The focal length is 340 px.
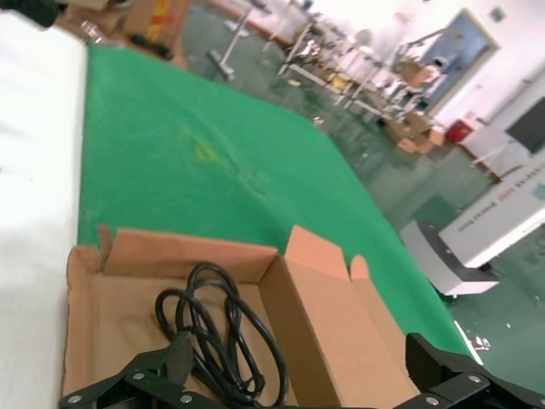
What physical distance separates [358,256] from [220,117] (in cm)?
36.7

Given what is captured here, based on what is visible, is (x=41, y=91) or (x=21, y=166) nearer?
(x=21, y=166)

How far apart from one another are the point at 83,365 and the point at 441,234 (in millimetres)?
2406

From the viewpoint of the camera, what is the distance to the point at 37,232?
30.1cm

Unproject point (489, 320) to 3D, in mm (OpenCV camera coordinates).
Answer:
(1569, 834, 2410)

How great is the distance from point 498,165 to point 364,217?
6080 millimetres

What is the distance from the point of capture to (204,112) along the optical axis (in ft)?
2.044

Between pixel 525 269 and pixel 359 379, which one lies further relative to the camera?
pixel 525 269

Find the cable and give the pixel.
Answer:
(216,332)

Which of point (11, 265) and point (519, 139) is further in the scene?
point (519, 139)

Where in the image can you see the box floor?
(102, 316)

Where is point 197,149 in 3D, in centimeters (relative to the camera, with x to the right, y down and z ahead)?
(-12.2, -9.0, 52.6)

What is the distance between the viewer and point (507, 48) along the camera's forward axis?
518.9cm

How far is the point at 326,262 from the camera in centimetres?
45.5

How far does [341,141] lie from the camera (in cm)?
368.8

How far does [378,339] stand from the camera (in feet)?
1.427

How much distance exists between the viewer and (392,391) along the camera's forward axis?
0.370 meters

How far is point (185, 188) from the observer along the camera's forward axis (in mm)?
446

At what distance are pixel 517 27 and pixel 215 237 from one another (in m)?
6.548
